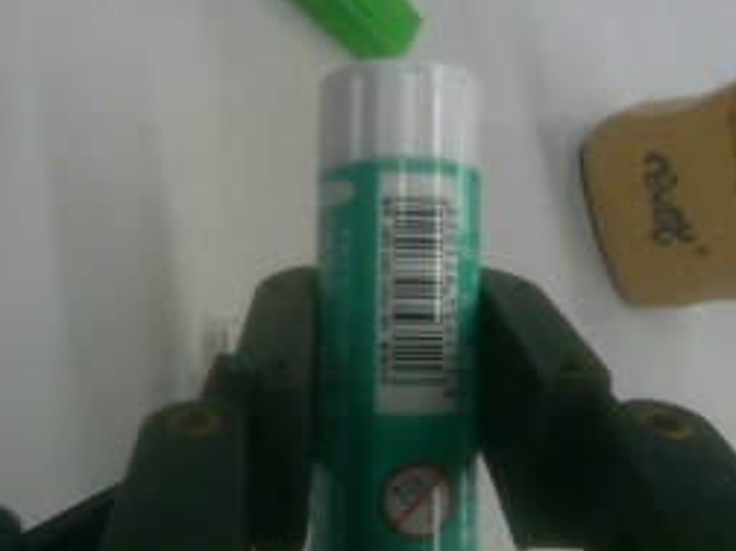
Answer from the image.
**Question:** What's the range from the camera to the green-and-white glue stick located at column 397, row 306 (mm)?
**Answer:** 76 mm

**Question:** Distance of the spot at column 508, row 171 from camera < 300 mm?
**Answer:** yes

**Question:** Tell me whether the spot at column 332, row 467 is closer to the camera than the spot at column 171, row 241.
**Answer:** yes

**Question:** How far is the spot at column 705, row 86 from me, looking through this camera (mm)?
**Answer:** 332 mm

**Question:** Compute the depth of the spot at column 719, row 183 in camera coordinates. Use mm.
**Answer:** 212 mm

